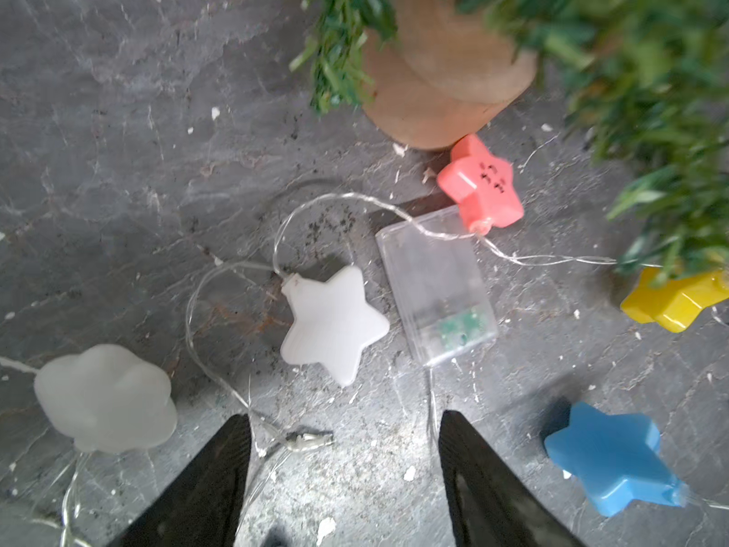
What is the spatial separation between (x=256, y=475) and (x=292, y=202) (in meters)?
0.14

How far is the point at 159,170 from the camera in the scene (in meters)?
0.15

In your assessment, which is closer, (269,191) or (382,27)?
(382,27)

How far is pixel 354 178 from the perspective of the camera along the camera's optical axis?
18.6 cm

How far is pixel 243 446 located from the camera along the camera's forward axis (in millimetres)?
85

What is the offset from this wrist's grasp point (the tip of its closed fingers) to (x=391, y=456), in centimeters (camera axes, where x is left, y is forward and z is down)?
(-2.1, 8.0, 4.9)

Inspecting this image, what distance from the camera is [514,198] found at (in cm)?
19.8

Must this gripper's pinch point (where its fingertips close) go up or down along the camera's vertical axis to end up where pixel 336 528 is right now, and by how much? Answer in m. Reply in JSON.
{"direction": "down", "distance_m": 0.078}

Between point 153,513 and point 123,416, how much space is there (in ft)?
0.31

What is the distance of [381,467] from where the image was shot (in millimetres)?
174

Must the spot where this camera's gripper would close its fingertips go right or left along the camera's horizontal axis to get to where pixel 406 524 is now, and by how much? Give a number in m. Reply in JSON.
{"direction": "right", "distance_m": 0.029}

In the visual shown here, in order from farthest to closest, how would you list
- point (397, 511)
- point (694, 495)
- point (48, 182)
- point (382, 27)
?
point (694, 495), point (397, 511), point (48, 182), point (382, 27)

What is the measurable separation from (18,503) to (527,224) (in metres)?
0.31

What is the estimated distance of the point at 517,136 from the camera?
0.749 ft

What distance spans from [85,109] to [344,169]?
0.450 feet

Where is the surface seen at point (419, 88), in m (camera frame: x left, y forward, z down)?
(-0.028, 0.156, -0.089)

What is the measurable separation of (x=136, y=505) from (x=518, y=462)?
0.21 m

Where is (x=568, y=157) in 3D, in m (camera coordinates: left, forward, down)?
(-0.155, 0.241, -0.083)

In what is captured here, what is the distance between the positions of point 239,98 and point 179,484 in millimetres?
175

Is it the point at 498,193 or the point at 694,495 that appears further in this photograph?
the point at 694,495

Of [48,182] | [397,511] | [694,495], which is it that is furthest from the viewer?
[694,495]

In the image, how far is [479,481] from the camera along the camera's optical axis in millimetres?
69

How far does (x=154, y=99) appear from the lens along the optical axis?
154 mm

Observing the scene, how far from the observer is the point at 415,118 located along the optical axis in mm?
174

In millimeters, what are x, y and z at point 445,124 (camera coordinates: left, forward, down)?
(-46, 175, -80)

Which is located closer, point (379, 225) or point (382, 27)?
point (382, 27)

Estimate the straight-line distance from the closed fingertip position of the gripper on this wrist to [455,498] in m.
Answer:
0.03
